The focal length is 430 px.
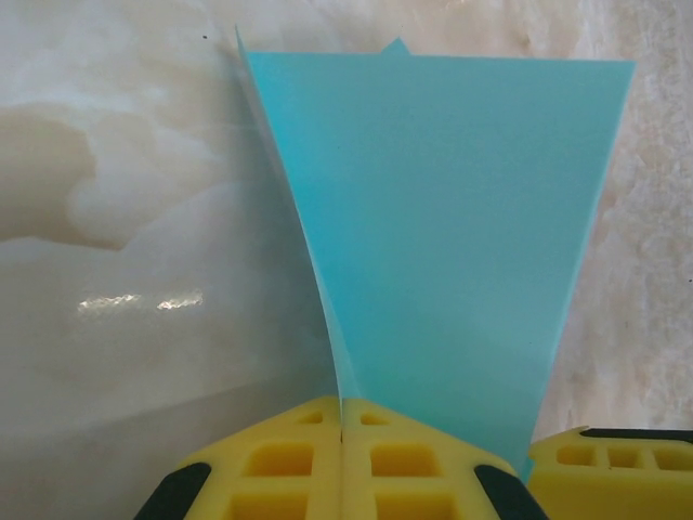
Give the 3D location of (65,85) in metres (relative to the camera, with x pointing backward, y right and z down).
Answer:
(-0.082, -0.054, -0.035)

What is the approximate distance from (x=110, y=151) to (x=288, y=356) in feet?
0.20

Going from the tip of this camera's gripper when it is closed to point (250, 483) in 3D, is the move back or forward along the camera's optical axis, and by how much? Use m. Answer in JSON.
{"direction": "back", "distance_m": 0.035}

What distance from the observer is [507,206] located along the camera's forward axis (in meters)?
0.12

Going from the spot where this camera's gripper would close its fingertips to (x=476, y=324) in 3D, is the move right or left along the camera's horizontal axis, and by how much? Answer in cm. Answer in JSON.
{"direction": "right", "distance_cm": 3.6}

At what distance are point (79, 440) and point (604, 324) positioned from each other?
0.26 meters

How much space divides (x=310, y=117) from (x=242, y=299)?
50mm

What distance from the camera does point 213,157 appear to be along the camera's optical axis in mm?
101

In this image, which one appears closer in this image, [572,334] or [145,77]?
[145,77]

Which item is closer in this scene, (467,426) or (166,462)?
(166,462)

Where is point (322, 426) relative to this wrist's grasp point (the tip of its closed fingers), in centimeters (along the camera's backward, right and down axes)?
(1.8, -0.4, -0.5)

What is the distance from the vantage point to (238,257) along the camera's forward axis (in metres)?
0.10

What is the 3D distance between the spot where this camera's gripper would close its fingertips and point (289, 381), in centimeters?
2.1

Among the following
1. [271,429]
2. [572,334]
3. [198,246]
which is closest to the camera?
[271,429]

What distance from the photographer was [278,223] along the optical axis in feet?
0.36

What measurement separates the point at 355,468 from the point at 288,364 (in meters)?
0.05

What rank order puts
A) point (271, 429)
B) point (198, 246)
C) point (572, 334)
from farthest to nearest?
point (572, 334), point (198, 246), point (271, 429)

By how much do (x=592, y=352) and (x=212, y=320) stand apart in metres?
0.21

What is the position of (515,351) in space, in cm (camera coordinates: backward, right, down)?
(-11.6, 4.8, 2.4)

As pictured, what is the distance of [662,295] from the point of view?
1.016 ft

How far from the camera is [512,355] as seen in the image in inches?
4.59

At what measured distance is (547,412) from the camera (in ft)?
0.63

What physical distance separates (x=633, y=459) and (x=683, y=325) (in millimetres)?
316

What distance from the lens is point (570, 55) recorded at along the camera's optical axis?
235mm

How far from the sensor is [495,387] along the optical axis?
4.59 inches

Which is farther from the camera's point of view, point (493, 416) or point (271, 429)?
point (493, 416)

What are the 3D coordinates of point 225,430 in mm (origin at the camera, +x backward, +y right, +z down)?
(-98, -26, 38)
